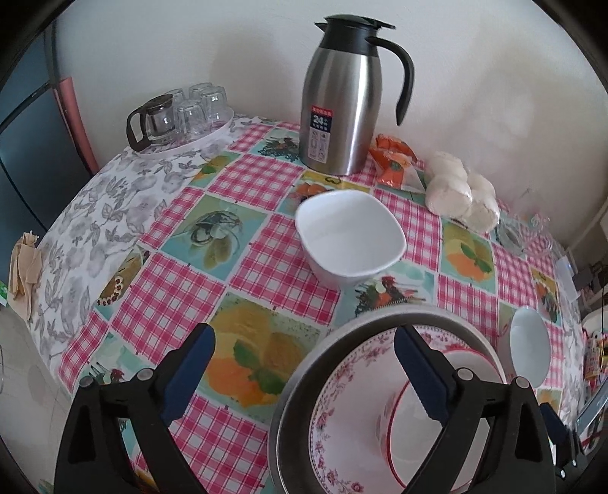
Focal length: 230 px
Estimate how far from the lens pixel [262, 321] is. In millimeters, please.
239 millimeters.
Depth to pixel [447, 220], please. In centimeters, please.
The camera is 33.9 centimeters from pixel [447, 220].
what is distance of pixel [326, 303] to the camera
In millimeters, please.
Roughly 256 millimeters.
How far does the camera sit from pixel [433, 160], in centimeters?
Roughly 34.2 centimeters from the viewpoint.
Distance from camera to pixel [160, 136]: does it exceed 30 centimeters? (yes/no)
Yes
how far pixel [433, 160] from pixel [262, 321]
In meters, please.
Straight line: 0.382 meters.
